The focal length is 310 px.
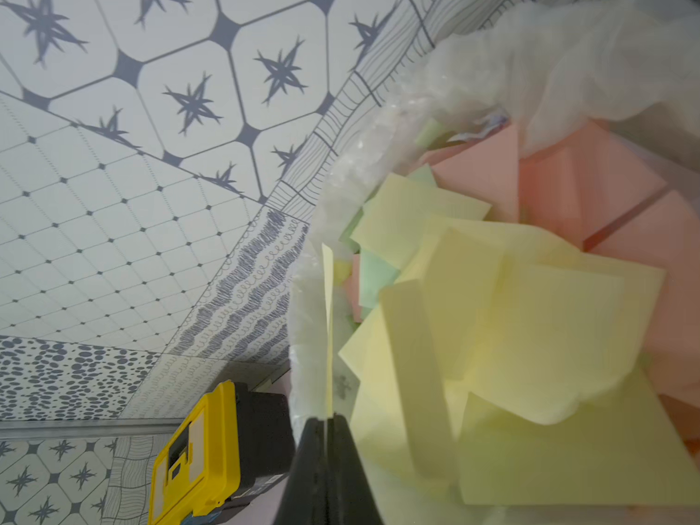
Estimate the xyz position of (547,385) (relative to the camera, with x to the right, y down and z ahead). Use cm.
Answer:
(6.6, 3.9, 11.4)

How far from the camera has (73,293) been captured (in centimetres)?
41.7

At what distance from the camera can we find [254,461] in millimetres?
550

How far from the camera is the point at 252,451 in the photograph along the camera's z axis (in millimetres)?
557

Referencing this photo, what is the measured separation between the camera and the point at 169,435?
2.859 feet

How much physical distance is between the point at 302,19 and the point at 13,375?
0.751 m

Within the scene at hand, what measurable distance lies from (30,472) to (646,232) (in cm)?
107.9

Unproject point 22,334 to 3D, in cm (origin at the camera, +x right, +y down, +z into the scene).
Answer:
(-52.3, 10.7, 45.4)

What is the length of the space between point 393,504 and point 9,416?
94.2 cm

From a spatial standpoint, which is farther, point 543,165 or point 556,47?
point 543,165

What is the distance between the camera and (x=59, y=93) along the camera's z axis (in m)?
0.244

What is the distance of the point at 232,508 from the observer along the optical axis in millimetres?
648

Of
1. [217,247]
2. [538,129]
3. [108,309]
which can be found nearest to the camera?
[538,129]

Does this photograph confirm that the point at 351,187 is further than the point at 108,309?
No

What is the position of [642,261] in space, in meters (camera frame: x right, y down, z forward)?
(0.105, -0.001, 0.124)

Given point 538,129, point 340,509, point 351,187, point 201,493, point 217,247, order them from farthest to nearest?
1. point 201,493
2. point 217,247
3. point 351,187
4. point 538,129
5. point 340,509

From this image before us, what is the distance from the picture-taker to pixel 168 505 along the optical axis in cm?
58.9

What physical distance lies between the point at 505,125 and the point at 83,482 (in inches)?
41.34

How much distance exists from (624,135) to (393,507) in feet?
0.574

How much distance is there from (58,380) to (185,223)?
0.496 meters

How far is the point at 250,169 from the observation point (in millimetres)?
345

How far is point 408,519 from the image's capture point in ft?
0.450
